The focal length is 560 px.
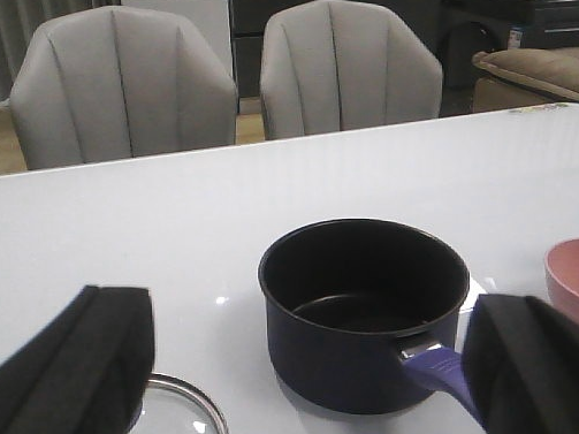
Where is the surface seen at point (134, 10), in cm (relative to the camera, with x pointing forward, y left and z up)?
(133.2, 36.5, 48.5)

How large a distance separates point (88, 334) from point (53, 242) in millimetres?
643

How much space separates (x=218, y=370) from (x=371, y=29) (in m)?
1.15

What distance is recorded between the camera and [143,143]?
1.38 m

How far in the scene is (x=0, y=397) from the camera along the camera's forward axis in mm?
77

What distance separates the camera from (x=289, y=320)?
0.41 meters

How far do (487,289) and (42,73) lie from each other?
1.04 metres

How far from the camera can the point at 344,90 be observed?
1.45 meters

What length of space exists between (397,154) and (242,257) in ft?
1.23

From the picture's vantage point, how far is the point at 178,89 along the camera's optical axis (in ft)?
4.37

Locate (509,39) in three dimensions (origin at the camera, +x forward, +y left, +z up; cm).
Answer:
(201.2, -79.6, 64.2)

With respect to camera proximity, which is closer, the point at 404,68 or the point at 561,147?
the point at 561,147

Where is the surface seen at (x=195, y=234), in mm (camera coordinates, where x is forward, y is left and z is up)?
(695, 115, -21)

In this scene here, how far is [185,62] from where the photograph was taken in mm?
1310

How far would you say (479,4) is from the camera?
7.114ft

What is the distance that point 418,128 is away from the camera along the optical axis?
1.02m

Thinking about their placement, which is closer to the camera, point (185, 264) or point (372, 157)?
point (185, 264)

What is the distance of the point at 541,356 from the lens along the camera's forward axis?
8.3 centimetres

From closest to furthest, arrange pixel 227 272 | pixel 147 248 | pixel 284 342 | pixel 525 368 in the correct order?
1. pixel 525 368
2. pixel 284 342
3. pixel 227 272
4. pixel 147 248

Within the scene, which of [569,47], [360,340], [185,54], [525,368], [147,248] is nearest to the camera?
[525,368]

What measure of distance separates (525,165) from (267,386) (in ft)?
1.92

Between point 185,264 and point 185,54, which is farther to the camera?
point 185,54

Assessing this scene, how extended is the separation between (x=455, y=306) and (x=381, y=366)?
0.07 m
